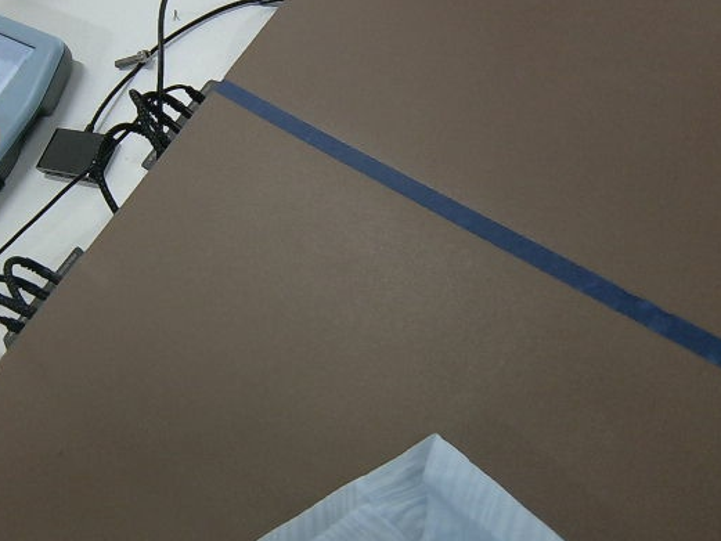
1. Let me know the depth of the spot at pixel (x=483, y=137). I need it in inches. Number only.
12.5
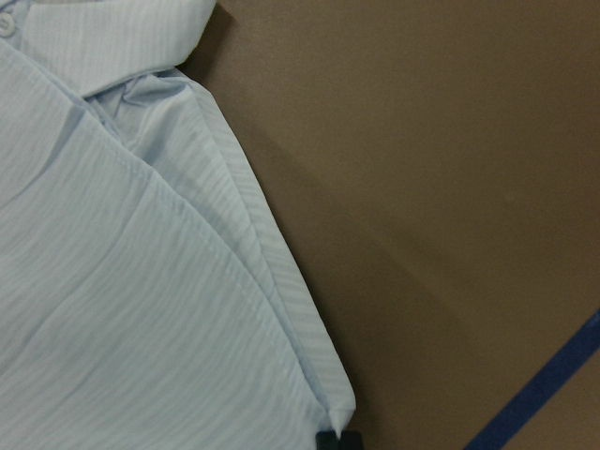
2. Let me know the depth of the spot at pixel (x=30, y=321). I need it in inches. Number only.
8.1
